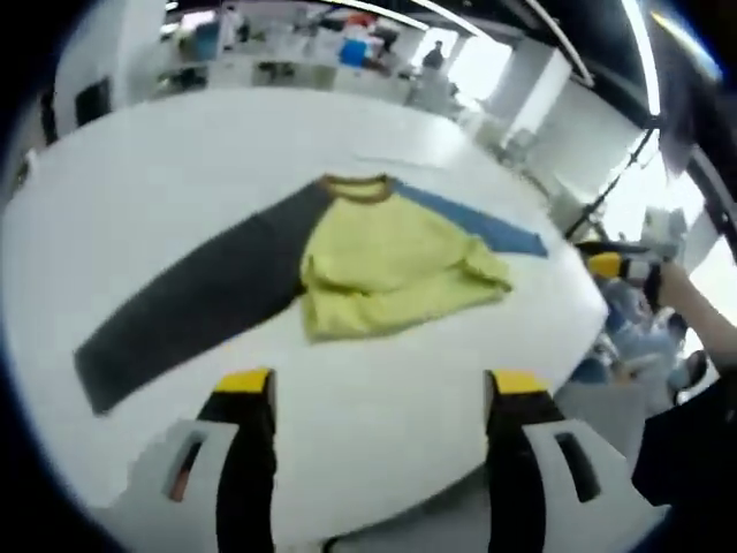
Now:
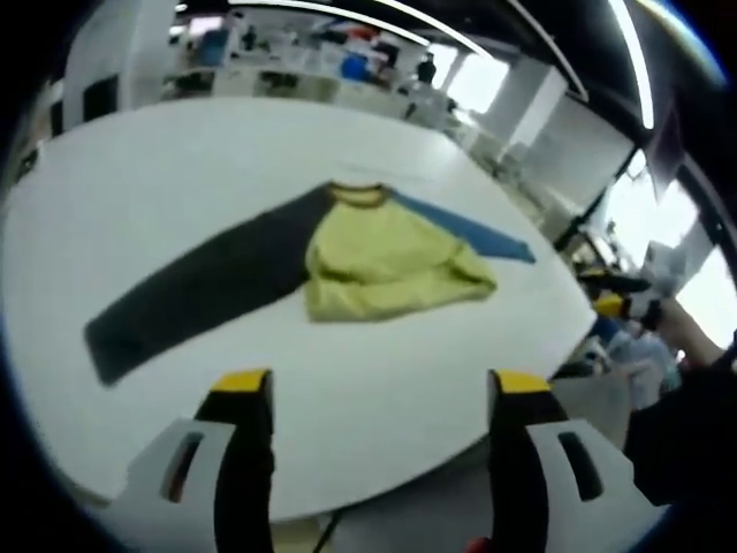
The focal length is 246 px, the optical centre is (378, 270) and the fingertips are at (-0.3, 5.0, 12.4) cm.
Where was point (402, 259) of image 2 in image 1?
[410, 262]
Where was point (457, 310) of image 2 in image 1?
[471, 317]
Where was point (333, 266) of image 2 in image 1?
[331, 276]
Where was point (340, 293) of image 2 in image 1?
[340, 307]
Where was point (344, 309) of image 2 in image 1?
[346, 325]
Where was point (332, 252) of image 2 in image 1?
[330, 259]
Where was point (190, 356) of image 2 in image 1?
[184, 381]
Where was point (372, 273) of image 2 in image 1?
[376, 280]
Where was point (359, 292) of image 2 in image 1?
[362, 304]
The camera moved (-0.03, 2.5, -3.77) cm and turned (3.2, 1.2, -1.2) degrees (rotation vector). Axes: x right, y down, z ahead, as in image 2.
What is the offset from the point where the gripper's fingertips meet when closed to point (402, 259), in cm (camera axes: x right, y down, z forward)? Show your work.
Same point in image 1: (410, 262)
Lens distortion: small
Corrected for the turn = (410, 262) rotated by (-3.2, -1.2, 1.2) degrees = (405, 276)
Disparity in y = 276 - 259 = 17 px
Pixels from centre = 276 - 270 = 6 px
Depth = (focal length * move down - pixels from centre * move ahead) / disparity = (246 * 2.5 - 6 * (-3.77)) / 17 = (615 - (-22.62)) / 17 = 637.62 / 17 = 37.5 cm
Right of the camera = (x - centre x) * depth / focal length = (402 - 378) * 37.5 / 246 = 3.7 cm
Down from the camera = (y - centre y) * depth / focal length = (259 - 270) * 37.5 / 246 = -1.7 cm
From the fingertips = (right, down, depth) - fingertips = (3.7, -1.7, 37.5) - (-0.3, 5.0, 12.4) = (4.0, -6.7, 25.1) cm
Between the fingers? no
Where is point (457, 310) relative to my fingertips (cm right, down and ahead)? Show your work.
Same point in image 1: (471, 317)
Lens distortion: small
Corrected for the turn = (471, 317) rotated by (-3.2, -1.2, 1.2) degrees = (465, 333)
Disparity in y = 333 - 310 = 23 px
Pixels from centre = 333 - 270 = 63 px
Depth = (focal length * move down - pixels from centre * move ahead) / disparity = (246 * 2.5 - 63 * (-3.77)) / 23 = (615 - (-237.51)) / 23 = 852.51 / 23 = 37.1 cm
Right of the camera ~ 12.5 cm
Down from the camera ~ 6.4 cm
From the fingertips = (right, down, depth) - fingertips = (12.5, 6.4, 37.1) - (-0.3, 5.0, 12.4) = (12.8, 1.4, 24.7) cm
Between the fingers? no
